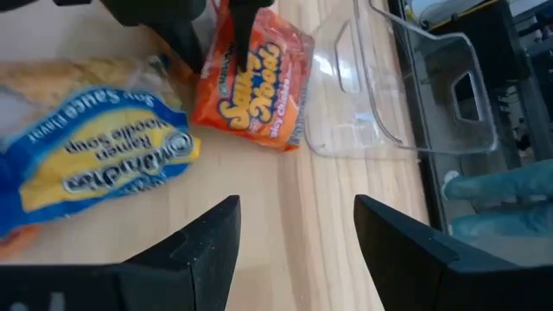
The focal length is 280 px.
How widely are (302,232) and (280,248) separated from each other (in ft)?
0.107

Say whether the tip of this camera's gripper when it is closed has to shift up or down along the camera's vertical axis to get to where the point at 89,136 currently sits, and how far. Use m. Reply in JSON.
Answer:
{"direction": "up", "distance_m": 0.031}

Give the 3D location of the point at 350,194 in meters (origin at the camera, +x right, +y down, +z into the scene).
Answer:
(0.096, 0.047, 0.351)

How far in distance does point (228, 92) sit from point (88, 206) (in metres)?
0.137

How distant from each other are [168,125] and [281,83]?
0.406ft

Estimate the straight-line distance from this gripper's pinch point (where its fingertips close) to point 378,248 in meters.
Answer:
0.033

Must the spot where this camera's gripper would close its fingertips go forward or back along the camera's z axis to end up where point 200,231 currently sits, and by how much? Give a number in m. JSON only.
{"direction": "back", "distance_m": 0.037}

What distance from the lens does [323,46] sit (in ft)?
1.254

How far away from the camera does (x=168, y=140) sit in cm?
20.2

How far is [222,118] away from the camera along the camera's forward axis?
244mm

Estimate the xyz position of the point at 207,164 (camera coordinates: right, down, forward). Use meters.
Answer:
(-0.061, 0.007, 0.257)

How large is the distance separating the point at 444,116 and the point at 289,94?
0.351 m

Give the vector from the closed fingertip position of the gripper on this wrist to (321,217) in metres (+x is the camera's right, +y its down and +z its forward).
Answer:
(0.044, 0.050, 0.210)

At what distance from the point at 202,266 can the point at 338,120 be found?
32.8cm

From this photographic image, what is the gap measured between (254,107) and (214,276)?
20.3 cm

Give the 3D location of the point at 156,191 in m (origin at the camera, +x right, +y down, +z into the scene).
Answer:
(-0.096, 0.028, 0.229)

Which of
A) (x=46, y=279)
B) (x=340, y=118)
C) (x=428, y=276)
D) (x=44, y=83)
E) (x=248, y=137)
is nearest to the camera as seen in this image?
(x=46, y=279)

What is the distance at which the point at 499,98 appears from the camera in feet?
8.305

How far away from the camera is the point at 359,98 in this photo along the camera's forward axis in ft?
1.316

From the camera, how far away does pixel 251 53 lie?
0.263 m

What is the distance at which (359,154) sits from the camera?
37.6 centimetres

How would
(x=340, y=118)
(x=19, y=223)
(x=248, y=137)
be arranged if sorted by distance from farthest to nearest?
(x=340, y=118) → (x=248, y=137) → (x=19, y=223)

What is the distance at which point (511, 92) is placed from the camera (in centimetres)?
247.2

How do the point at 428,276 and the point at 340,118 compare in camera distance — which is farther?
the point at 340,118

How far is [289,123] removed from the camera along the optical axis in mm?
282

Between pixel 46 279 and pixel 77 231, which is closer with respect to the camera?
pixel 46 279

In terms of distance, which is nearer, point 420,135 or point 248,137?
point 248,137
